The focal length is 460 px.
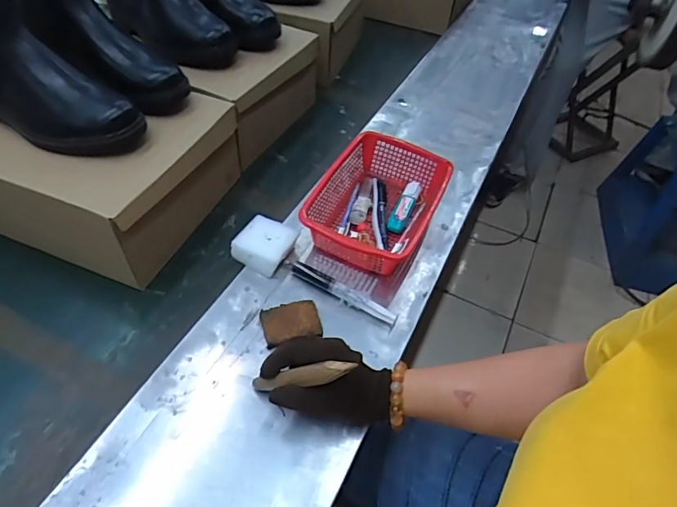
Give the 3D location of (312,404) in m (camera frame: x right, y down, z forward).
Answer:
(-0.027, 0.156, 0.475)

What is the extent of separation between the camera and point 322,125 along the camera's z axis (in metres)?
0.865

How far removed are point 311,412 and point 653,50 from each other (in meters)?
1.317

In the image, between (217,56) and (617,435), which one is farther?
(217,56)

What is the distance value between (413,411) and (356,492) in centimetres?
14.4

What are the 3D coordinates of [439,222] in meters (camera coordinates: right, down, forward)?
(0.149, -0.045, 0.674)

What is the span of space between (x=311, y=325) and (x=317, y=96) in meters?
0.557

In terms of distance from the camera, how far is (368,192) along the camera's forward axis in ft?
2.271

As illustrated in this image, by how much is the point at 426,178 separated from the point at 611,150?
186.4 cm

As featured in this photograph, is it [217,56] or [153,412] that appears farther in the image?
[217,56]

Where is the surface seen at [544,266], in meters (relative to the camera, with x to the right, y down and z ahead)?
(0.737, 0.048, 1.635)

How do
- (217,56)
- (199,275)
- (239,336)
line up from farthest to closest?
(217,56), (199,275), (239,336)

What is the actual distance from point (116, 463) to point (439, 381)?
0.317 meters

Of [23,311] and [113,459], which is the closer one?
[113,459]

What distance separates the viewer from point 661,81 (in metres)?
2.230

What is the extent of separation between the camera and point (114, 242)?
0.539 meters

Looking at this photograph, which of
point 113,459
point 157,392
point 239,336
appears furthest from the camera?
point 239,336

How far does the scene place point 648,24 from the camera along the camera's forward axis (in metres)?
1.275

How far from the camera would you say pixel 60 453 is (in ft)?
1.485

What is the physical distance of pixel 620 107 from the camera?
7.211 ft

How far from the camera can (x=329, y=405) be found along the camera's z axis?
47.8 cm

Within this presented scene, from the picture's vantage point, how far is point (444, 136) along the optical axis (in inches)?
32.38

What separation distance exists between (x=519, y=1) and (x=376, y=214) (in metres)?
0.951
